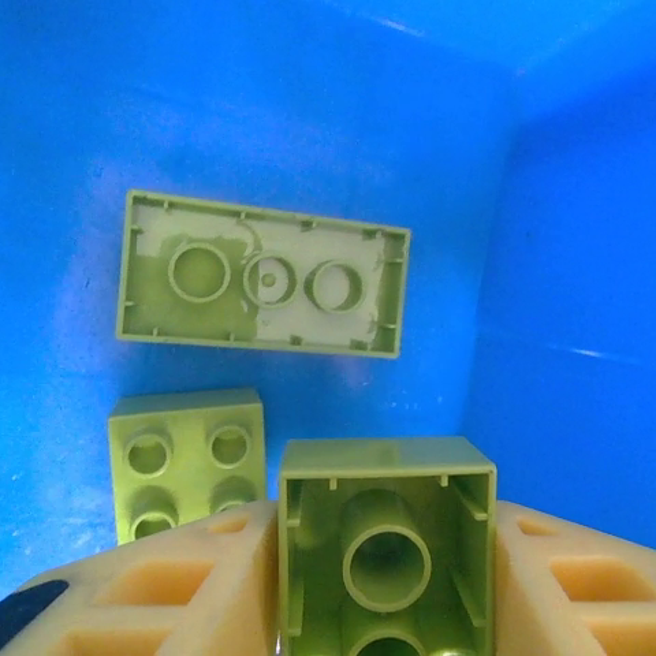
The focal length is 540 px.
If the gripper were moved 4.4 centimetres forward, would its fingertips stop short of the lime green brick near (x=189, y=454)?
Nope

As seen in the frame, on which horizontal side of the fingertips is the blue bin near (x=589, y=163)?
right

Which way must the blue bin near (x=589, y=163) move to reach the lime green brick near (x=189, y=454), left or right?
left

